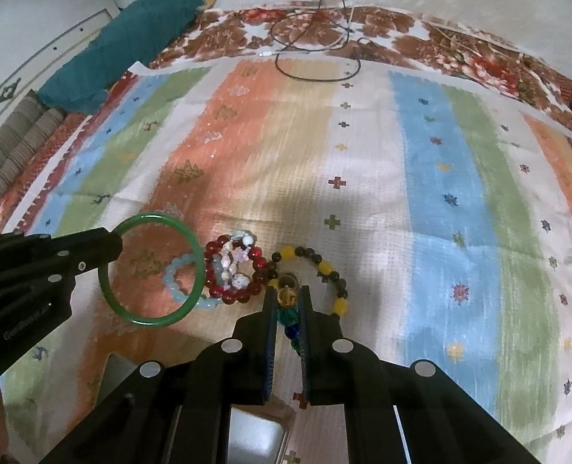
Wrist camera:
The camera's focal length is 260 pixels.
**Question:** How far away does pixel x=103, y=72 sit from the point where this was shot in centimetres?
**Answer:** 48.6

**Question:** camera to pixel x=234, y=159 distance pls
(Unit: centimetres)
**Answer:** 32.8

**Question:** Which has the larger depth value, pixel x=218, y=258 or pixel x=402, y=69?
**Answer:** pixel x=402, y=69

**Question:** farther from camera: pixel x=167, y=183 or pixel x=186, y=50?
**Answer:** pixel x=186, y=50

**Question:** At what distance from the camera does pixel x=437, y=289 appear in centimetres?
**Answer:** 21.8

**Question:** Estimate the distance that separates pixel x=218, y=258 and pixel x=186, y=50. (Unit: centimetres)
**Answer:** 65.8

